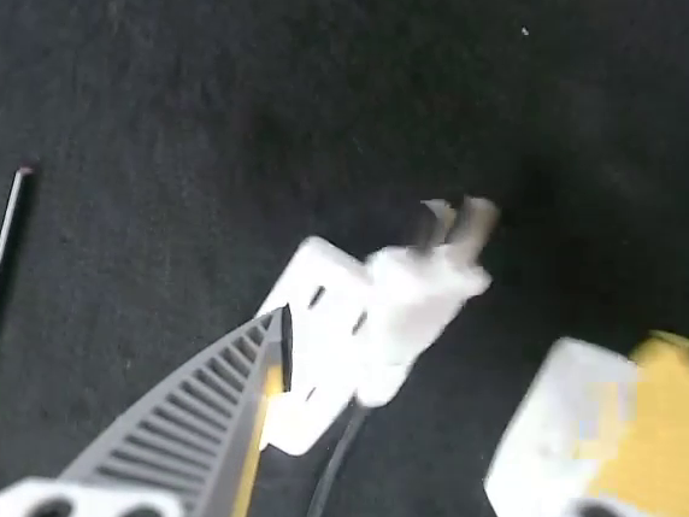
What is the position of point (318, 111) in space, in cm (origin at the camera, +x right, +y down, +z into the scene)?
(-0.7, -3.8, 14.1)

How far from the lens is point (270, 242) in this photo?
0.489ft

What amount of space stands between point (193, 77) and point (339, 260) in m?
0.062

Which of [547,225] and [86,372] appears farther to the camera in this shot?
[86,372]

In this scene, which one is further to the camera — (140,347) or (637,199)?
(140,347)

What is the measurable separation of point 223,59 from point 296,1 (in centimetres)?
2.4

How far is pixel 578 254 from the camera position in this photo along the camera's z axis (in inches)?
5.55

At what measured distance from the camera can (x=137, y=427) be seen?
8.9 centimetres

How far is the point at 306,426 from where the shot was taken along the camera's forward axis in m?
0.150

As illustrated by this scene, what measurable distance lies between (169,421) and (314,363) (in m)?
0.059

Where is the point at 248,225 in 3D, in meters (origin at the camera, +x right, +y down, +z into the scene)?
(-0.026, -0.009, 0.149)

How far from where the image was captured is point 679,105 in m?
0.132

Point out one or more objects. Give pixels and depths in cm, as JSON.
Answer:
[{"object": "white two-prong plug", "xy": [427, 289], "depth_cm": 13.1}, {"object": "white socket block", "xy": [316, 360], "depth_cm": 14.5}]

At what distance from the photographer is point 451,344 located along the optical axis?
0.149m

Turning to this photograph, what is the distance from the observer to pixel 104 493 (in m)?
0.072

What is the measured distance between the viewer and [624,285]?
5.56 inches
